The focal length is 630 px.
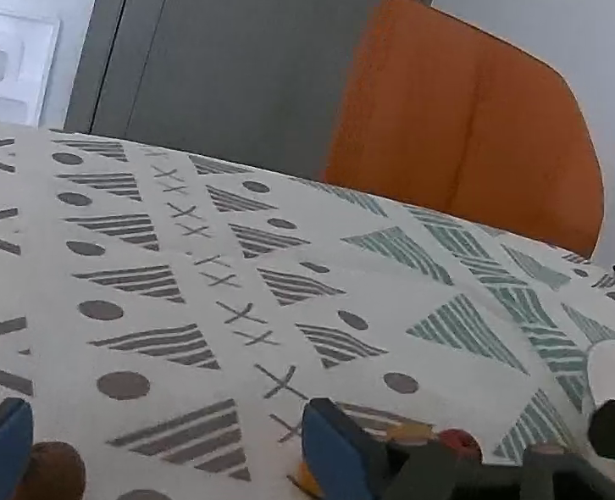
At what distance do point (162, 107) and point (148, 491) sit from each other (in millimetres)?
1515

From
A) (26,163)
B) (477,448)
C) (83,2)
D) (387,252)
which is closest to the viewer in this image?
(477,448)

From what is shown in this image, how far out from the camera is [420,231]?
0.461 metres

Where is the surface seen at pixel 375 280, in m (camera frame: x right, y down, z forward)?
(0.039, 0.017, 0.361)

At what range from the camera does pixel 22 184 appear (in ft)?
0.993

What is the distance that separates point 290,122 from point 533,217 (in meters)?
1.008

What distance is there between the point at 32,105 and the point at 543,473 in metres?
1.575

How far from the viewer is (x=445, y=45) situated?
751 mm

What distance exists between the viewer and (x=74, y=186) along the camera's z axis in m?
0.323

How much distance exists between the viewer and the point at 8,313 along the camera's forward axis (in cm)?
21.7

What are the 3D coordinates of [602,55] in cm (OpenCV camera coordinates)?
(62.5, -38.9, 115.7)

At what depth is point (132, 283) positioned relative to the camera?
266mm

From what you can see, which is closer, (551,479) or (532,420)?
(551,479)

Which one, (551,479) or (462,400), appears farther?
(462,400)

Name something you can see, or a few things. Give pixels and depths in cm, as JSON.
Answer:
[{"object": "small round brown fruit", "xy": [51, 480], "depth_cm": 14.9}]

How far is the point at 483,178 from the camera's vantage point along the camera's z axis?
2.719ft

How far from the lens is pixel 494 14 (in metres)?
1.462

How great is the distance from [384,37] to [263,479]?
57.7 cm
